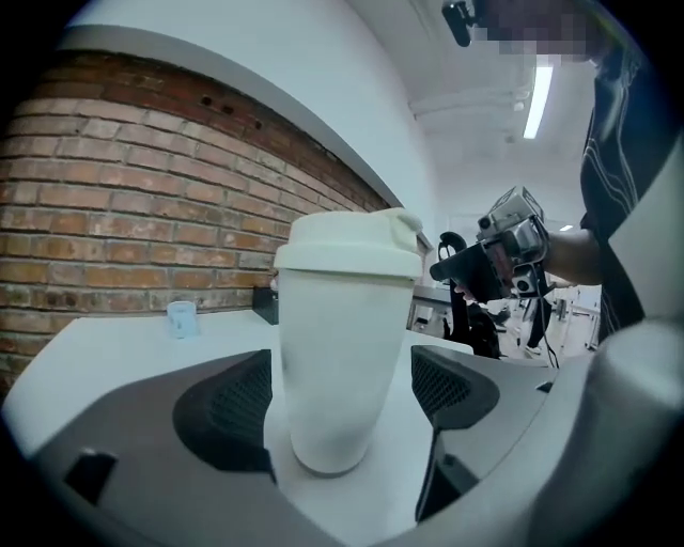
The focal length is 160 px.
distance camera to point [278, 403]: 154 millimetres.
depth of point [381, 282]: 70 millimetres.
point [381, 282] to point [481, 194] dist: 3438 millimetres.
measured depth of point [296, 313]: 71 millimetres.
